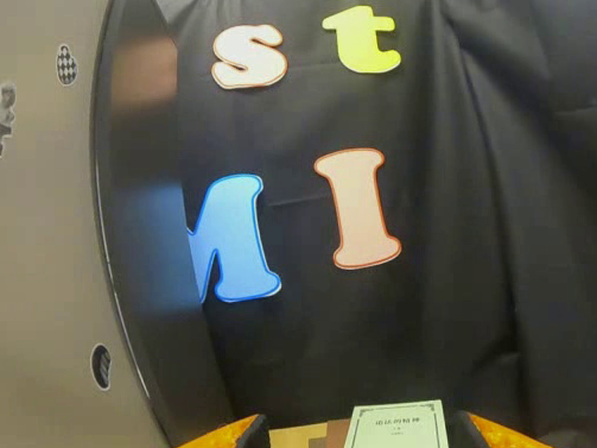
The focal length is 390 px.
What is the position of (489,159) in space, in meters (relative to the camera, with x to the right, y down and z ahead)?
(0.431, -0.178, 0.783)

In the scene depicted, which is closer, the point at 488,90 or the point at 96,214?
the point at 96,214

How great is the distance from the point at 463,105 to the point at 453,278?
0.482 meters

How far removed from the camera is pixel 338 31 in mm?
908

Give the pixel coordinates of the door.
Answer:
(2,301)

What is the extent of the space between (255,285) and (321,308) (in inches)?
6.08

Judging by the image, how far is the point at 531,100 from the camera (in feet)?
2.277

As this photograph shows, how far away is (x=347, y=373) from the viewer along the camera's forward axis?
0.804m

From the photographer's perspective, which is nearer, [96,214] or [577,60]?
[96,214]

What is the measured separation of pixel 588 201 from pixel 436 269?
1.268 feet

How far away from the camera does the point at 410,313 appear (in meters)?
0.817

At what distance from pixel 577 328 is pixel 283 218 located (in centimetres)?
69.4

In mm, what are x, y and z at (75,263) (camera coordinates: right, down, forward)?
(-191, 31, 281)

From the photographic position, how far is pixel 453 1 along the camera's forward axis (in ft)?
2.844

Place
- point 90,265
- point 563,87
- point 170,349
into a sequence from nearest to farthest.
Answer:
1. point 90,265
2. point 170,349
3. point 563,87

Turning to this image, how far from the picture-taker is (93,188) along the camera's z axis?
335 mm

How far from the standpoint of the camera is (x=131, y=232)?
386mm

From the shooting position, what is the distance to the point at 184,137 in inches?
33.02
